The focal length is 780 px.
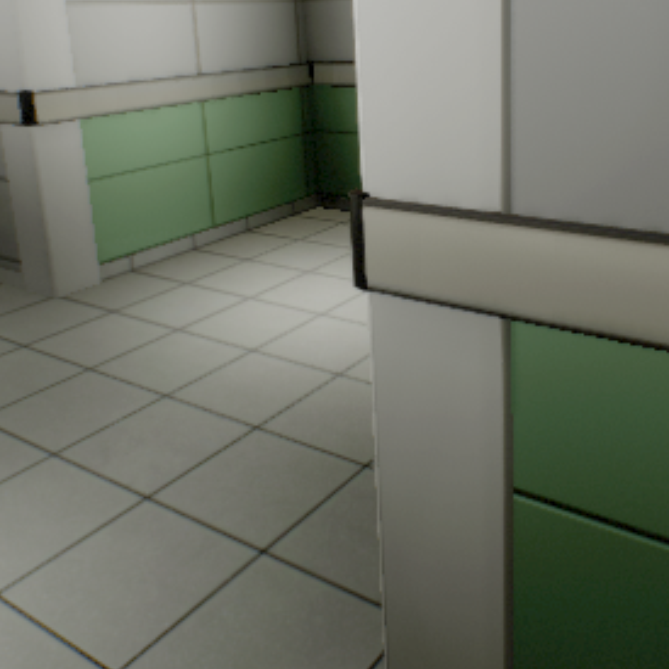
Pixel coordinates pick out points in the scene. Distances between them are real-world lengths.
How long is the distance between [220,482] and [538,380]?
1.58 m

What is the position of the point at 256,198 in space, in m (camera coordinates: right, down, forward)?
(-0.55, -1.02, 5.63)

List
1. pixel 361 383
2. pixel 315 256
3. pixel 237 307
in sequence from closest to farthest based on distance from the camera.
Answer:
pixel 361 383 → pixel 237 307 → pixel 315 256

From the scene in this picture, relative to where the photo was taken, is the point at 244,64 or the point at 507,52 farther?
the point at 244,64

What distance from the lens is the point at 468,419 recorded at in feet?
4.82

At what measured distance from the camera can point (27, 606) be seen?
2274 mm

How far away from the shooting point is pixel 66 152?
14.2 feet

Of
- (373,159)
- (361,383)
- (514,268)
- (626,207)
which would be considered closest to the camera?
(626,207)

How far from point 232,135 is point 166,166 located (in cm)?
60

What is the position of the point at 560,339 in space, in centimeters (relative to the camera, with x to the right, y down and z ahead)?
(39, 0, 132)

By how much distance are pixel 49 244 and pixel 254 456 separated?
222cm

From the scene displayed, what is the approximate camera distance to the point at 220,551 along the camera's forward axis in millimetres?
2410

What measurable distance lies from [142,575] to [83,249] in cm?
268

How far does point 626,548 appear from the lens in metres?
1.39

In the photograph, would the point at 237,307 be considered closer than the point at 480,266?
No

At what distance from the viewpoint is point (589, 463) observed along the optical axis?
1.37m

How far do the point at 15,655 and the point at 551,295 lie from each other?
163 centimetres

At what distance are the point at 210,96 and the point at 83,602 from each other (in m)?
3.56

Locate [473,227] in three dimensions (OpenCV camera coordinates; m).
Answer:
(0.24, -0.19, 1.29)

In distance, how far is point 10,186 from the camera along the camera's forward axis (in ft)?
14.6

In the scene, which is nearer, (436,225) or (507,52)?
(507,52)

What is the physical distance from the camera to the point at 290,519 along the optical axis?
2514 mm

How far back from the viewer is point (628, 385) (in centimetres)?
127
